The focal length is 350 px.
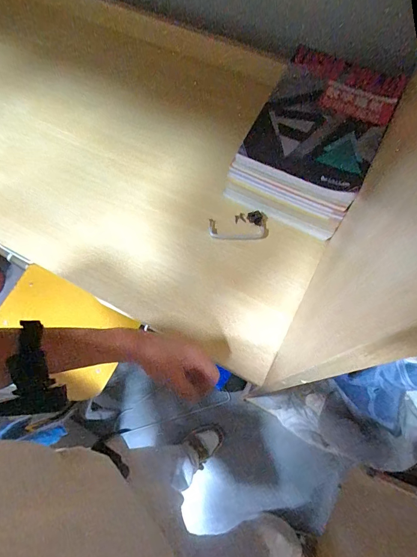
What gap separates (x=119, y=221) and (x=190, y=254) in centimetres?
16.3

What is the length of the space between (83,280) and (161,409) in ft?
2.59

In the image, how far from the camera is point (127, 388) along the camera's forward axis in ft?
4.19

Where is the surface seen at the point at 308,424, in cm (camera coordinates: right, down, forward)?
(31.2, 45.5, 108.9)

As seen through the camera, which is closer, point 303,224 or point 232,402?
point 303,224

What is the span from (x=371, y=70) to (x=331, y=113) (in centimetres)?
10.8

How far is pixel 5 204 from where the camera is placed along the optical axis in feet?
2.30

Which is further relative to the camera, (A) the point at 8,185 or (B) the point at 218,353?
(A) the point at 8,185

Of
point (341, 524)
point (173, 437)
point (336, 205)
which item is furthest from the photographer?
point (173, 437)

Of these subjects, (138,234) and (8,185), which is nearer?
(138,234)

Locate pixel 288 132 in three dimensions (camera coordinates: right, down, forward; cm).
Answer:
(13.6, -24.8, 58.7)

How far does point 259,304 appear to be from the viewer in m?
0.61

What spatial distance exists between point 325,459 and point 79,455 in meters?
1.06

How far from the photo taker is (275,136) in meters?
0.58

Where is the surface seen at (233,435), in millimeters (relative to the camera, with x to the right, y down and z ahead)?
(88, 555, 1234)

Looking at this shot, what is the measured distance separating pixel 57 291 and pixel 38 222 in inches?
16.14

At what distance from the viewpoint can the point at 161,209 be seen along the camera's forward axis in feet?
2.23

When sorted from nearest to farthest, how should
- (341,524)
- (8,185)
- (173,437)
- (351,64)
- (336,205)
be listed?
(336,205) < (351,64) < (8,185) < (341,524) < (173,437)

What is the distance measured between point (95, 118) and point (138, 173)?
7.92 inches

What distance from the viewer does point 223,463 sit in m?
1.20

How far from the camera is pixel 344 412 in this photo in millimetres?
986

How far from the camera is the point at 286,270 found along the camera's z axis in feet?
2.03

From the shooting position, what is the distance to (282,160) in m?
0.58
